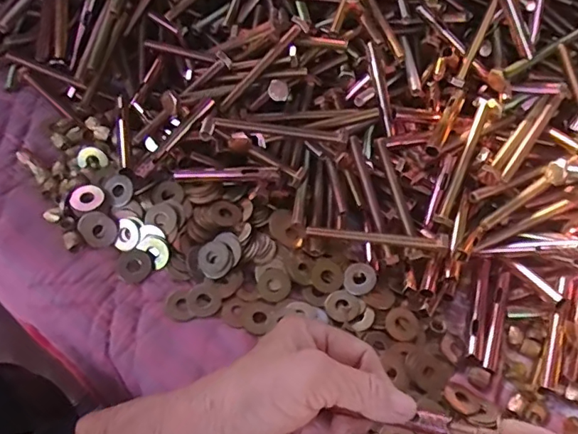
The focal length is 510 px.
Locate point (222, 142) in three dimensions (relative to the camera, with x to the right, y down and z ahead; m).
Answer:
(-0.054, -0.060, 0.414)

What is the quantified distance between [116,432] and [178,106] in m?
0.231

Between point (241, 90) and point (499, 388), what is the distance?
0.299 metres

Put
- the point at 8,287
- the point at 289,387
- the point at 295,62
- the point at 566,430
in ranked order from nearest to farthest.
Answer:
the point at 289,387 → the point at 566,430 → the point at 8,287 → the point at 295,62

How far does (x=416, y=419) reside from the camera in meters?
0.265

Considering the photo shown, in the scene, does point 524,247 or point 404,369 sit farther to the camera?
point 524,247

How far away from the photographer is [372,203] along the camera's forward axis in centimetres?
39.8

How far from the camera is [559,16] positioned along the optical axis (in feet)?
1.482

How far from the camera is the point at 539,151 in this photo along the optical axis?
0.436m

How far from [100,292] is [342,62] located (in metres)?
0.287

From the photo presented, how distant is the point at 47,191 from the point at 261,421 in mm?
261

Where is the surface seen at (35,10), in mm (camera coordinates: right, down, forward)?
(-226, -184, 456)

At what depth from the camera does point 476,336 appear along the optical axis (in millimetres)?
373

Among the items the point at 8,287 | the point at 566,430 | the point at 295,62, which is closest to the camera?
the point at 566,430

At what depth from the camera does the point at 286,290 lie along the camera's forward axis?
0.382 m

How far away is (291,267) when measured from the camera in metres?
0.384

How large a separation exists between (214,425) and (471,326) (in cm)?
21.5

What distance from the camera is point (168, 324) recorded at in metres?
0.359

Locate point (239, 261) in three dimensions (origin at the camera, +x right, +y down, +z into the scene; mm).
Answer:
(-37, 33, 381)

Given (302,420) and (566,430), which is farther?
(566,430)

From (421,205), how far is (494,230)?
0.059m

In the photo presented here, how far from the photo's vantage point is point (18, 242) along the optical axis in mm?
377

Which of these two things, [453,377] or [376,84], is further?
[376,84]
